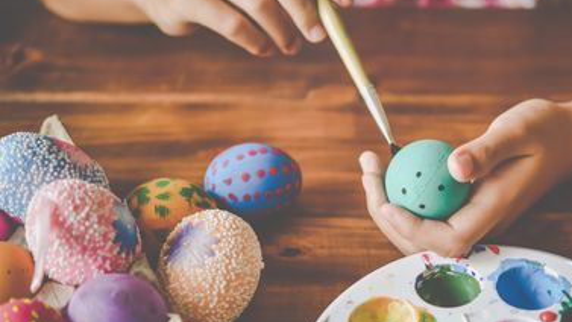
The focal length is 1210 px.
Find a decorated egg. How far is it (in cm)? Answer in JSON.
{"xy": [210, 269], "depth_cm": 58.8}
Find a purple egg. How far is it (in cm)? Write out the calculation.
Pixel: (116, 310)
Edge pixels: (69, 316), (164, 304)
Apparent size = √((164 − 69)² + (316 − 304)²) = 96 px
Real size ≈ 4.4 cm
Depth = focal length × real size / apparent size = 1210 × 4.4 / 96 = 55.5 cm
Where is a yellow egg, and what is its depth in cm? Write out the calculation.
Pixel: (166, 205)
Edge pixels: (132, 214), (208, 195)
Apparent size = √((208 − 132)² + (214 − 195)²) = 78 px
Real size ≈ 4.1 cm
Depth = focal length × real size / apparent size = 1210 × 4.1 / 78 = 63.6 cm
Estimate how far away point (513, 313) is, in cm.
59.5
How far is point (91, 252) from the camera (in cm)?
57.9
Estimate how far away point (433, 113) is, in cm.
75.9
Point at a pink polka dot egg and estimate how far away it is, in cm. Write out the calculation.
Pixel: (254, 179)
Edge pixels: (205, 176), (301, 183)
Apparent size = √((301 − 205)² + (183 − 176)²) = 96 px
Real size ≈ 5.2 cm
Depth = focal length × real size / apparent size = 1210 × 5.2 / 96 = 65.5 cm
